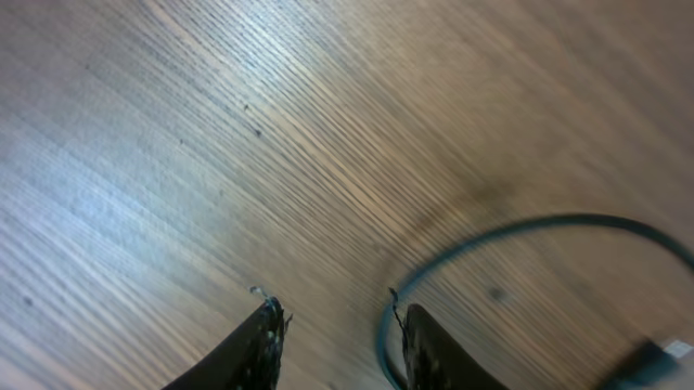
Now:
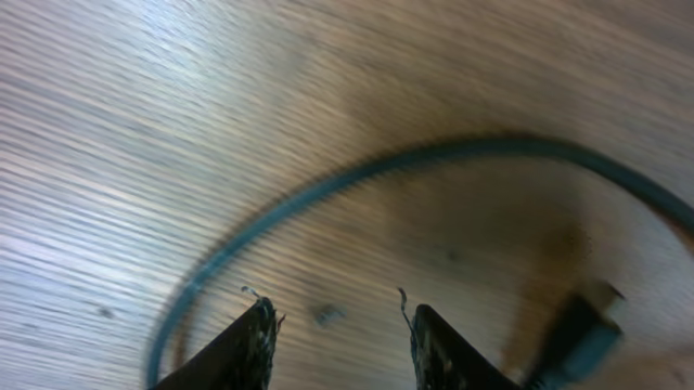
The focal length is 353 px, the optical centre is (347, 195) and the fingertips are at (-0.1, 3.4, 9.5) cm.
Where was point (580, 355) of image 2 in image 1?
[648, 369]
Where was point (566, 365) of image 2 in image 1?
[637, 375]
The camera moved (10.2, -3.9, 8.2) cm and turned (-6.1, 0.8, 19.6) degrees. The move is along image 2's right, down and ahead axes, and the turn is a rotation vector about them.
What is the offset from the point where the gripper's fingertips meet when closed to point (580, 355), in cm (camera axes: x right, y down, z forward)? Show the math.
Same point in image 1: (648, 369)
Lens distortion: small
Without the rotation = (648, 369) rotated by (6.1, -0.8, -19.6) degrees = (664, 220)
Parallax in y = 220 - 355 = -135 px
Pixels from centre = 220 - 195 = 25 px
Depth = (focal length × move down - pixels from centre × move ahead) / parallax = (353 × (-3.9) - 25 × 8.2) / (-135) = (-1376.7 - 205) / (-135) = -1581.7 / (-135) = 11.7 cm
Right of the camera = (x - centre x) × depth / focal length = (580 - 347) × 11.7 / 353 = 7.7 cm
Down from the camera = (y - centre y) × depth / focal length = (355 - 195) × 11.7 / 353 = 5.3 cm
Offset = (right, down, depth) - fingertips = (7.7, 5.3, 11.7) - (-0.1, 3.4, 9.5) = (7.8, 1.9, 2.2) cm
Would the fingertips close on that exact spot? no
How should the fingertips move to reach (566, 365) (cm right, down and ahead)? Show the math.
Same point in image 1: (637, 375)
Lens distortion: small
Without the rotation = (637, 375) rotated by (6.1, -0.8, -19.6) degrees = (655, 229)
Parallax in y = 229 - 365 = -136 px
Pixels from centre = 229 - 195 = 34 px
Depth = (focal length × move down - pixels from centre × move ahead) / parallax = (353 × (-3.9) - 34 × 8.2) / (-136) = (-1376.7 - 278.8) / (-136) = -1655.5 / (-136) = 12.2 cm
Right of the camera ≈ 7.7 cm
Down from the camera ≈ 6.0 cm
Offset = (right, down, depth) - fingertips = (7.7, 6.0, 12.2) - (-0.1, 3.4, 9.5) = (7.8, 2.6, 2.7) cm
Would the fingertips close on that exact spot? no
